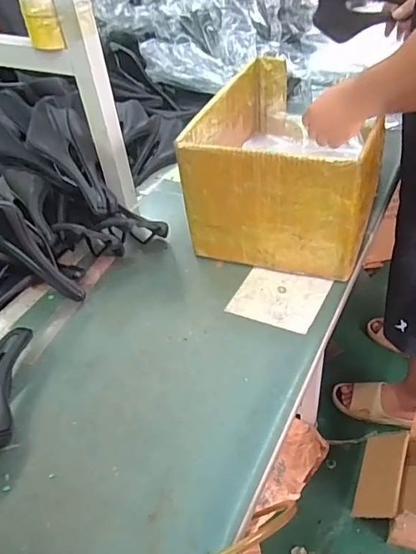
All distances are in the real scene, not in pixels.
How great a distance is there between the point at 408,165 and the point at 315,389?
0.683 metres

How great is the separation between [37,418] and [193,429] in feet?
0.746

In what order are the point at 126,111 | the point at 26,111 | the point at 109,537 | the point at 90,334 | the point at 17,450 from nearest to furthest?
the point at 109,537, the point at 17,450, the point at 90,334, the point at 26,111, the point at 126,111

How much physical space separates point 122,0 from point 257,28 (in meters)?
0.580

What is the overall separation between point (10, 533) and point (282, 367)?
418 mm

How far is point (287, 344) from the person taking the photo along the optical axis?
0.742 m

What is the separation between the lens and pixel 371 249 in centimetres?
205.3

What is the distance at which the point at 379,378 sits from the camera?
1.531 meters

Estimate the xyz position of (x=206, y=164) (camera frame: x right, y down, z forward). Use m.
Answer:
(0.001, -0.171, 0.791)

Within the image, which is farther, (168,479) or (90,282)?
(90,282)

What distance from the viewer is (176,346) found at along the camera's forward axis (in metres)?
0.764

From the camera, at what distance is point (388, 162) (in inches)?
43.94

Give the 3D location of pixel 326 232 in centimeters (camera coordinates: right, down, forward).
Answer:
(19.5, -7.0, 78.6)

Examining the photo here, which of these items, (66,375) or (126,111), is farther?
(126,111)

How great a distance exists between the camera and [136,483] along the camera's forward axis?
589 mm

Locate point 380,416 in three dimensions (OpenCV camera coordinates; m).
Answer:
(0.542, 0.436, 1.409)

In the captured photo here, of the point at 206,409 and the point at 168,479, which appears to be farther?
the point at 206,409

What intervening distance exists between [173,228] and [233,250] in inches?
7.12

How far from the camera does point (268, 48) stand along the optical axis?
5.255 ft

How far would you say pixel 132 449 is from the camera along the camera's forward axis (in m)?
0.627

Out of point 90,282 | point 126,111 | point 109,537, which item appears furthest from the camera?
point 126,111

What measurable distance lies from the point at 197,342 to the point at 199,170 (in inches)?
10.79

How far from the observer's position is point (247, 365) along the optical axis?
72.0cm
